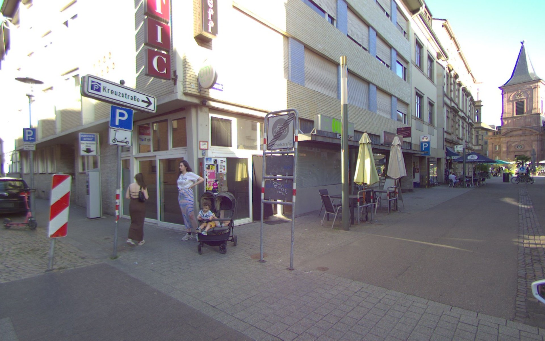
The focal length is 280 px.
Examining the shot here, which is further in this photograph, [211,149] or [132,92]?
[211,149]

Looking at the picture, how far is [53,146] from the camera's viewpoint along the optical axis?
15.7 metres

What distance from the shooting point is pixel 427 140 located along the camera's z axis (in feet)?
69.8

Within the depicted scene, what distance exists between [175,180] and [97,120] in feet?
17.6

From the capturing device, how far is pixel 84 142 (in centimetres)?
966

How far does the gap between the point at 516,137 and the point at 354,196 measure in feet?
276

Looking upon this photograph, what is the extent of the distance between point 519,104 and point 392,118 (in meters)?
75.5

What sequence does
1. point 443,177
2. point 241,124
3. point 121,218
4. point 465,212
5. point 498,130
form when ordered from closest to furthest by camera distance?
point 121,218 < point 465,212 < point 241,124 < point 443,177 < point 498,130

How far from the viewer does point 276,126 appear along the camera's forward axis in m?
4.92

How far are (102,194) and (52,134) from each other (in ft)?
16.7

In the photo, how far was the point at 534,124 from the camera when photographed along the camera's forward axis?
6638 cm

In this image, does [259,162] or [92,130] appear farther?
[92,130]

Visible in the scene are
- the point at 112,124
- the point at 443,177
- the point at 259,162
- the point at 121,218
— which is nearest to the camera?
the point at 259,162

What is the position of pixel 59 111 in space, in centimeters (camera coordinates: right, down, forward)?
(-979, -268, 1271)

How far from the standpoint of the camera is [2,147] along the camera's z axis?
2621 centimetres

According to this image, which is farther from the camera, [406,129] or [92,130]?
[406,129]

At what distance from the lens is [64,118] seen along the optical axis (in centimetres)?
1242

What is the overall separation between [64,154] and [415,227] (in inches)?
688

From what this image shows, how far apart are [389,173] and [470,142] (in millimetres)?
46866

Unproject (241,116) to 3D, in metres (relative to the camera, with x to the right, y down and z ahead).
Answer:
(-0.97, -1.58, 8.27)

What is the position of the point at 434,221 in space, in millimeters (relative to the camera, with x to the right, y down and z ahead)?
(4655, 1376, 8148)

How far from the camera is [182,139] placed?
24.7 ft

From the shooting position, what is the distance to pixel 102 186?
10.5 meters
